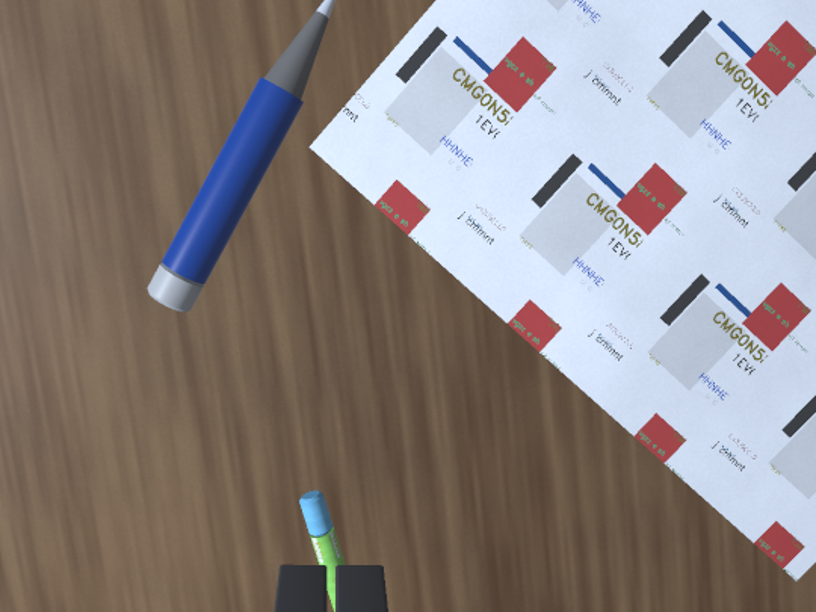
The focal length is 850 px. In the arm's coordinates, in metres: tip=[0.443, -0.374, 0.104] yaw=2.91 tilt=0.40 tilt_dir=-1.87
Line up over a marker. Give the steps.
Marker: pixel (239, 170)
Going straight down, the gripper lands at: (316, 346)
Offset right in the image ≈ -0.022 m
Offset up in the image ≈ 0.053 m
Image right, in the arm's axes = (cos(yaw), sin(yaw)) = (cos(2.91), sin(2.91)) = (-0.973, 0.230)
Image up, in the arm's axes = (-sin(yaw), cos(yaw)) = (-0.230, -0.973)
Move = offset right × image right + offset up × image up = -0.022 × (-0.973, 0.230) + 0.053 × (-0.230, -0.973) = (0.009, -0.057) m
New position = tip + move = (0.443, -0.374) + (0.009, -0.057) = (0.452, -0.431) m
Distance to move = √(0.009² + (-0.057)²) = 0.058 m
Already lined up (within 0.02 m)? 0.058 ≥ 0.02, so no
